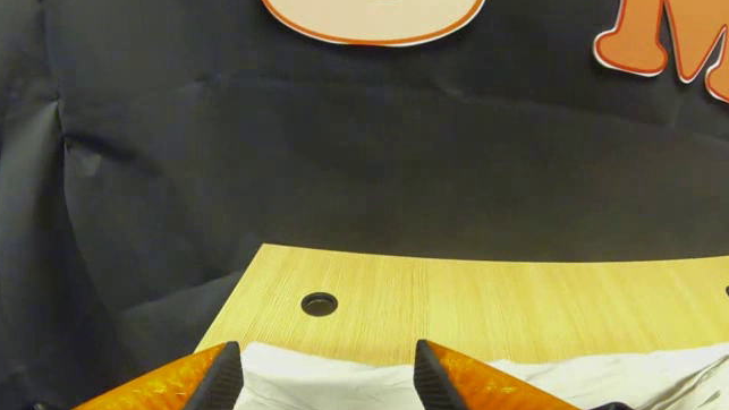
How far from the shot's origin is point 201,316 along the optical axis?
581 mm

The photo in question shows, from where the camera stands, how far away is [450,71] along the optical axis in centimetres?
36.4

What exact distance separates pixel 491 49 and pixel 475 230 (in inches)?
11.15

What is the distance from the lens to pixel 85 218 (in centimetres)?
44.1

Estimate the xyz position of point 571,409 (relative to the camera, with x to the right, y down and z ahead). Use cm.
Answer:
(6.4, 6.9, 7.9)

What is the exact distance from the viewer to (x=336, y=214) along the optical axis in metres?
0.501

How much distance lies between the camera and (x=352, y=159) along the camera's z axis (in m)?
0.446

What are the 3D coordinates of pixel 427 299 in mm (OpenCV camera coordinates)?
(97, 161, 524)

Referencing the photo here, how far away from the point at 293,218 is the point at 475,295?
307mm

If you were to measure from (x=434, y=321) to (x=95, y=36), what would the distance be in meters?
0.641

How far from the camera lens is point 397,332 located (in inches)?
18.95

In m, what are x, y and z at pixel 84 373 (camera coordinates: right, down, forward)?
(-0.506, 0.365, 0.452)

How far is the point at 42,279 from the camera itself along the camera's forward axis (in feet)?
1.255

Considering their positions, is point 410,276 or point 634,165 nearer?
point 634,165

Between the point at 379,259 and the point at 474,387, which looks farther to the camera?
the point at 379,259

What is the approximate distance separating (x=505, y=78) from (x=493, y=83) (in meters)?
0.015

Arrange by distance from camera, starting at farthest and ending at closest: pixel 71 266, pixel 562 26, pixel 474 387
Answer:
pixel 71 266
pixel 562 26
pixel 474 387

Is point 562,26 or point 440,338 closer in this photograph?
point 562,26

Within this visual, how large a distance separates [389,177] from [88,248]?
1.600 feet

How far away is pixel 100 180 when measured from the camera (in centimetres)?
43.1

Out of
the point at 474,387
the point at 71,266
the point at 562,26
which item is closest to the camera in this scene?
the point at 474,387

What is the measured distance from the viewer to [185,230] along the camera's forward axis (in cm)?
51.0

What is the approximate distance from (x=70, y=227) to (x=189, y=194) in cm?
22.0
